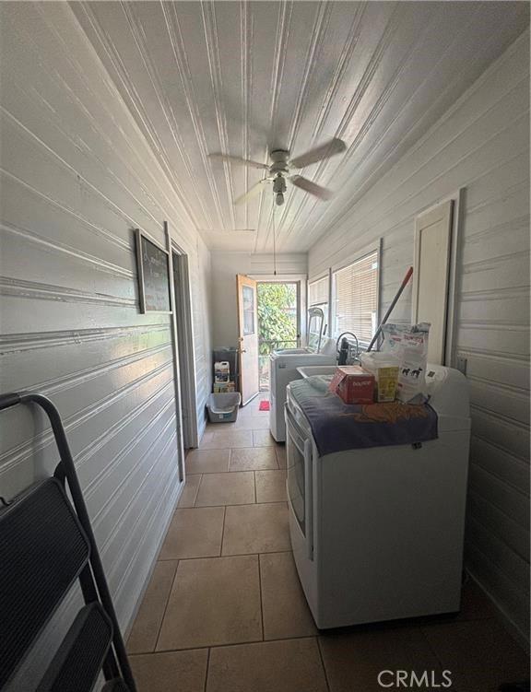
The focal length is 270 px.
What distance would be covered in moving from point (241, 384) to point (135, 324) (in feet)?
9.34

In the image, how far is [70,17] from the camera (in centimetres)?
93

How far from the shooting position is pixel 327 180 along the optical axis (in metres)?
2.17

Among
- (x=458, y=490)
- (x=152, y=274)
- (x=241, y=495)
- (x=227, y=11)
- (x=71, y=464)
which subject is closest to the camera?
(x=71, y=464)

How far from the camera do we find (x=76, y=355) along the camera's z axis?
94cm

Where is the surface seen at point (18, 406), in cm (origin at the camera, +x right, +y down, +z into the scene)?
(-65, 16, 71)

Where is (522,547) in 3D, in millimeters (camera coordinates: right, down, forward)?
(1101, 866, 1156)

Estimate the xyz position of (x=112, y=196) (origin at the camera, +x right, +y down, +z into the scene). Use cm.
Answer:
(-70, -68, 124)

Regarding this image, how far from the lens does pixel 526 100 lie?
1.05 m

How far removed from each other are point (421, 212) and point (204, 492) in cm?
255

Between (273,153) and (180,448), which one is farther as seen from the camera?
(180,448)

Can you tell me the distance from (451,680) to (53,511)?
5.20ft

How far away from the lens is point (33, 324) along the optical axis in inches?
30.1

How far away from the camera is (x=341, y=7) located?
0.93 metres

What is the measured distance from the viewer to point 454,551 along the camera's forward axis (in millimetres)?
1198

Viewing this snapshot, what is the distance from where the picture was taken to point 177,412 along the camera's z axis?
228cm

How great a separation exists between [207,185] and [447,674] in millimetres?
3091

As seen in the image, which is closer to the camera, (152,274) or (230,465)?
(152,274)

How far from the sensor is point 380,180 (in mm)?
2127

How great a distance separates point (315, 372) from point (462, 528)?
1.52 meters

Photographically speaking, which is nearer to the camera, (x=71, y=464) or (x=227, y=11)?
(x=71, y=464)

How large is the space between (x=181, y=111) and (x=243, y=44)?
482 mm

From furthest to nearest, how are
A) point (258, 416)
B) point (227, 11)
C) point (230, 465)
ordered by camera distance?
point (258, 416), point (230, 465), point (227, 11)
